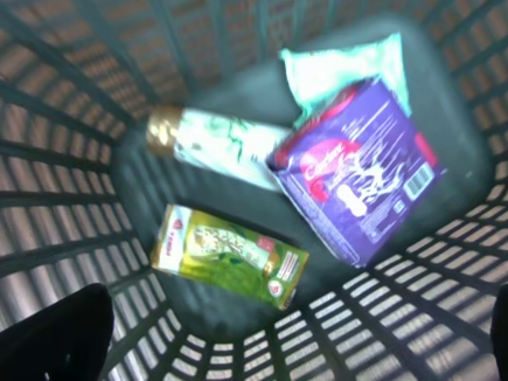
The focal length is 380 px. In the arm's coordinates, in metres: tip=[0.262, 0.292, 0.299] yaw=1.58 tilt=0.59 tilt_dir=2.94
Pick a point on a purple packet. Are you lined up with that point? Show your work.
Purple packet: at (353, 165)
Going straight down, the gripper lands at: (254, 242)
Gap right in the picture ≈ 0.077 m
Gap up in the picture ≈ 0.064 m
Picture right, in the arm's axes = (cos(yaw), sin(yaw)) = (cos(1.58), sin(1.58)) = (-0.009, 1.000)
Picture up, in the arm's axes = (-sin(yaw), cos(yaw)) = (-1.000, -0.009)
Move = gap right × picture right + gap up × picture up = 0.077 × (-0.009, 1.000) + 0.064 × (-1.000, -0.009) = (-0.065, 0.076) m
New position = tip + move = (0.262, 0.292) + (-0.065, 0.076) = (0.197, 0.368) m
Distance to move = √((-0.065)² + 0.076²) = 0.100 m
Lined up (within 0.02 m)? 0.100 ≥ 0.02, so no
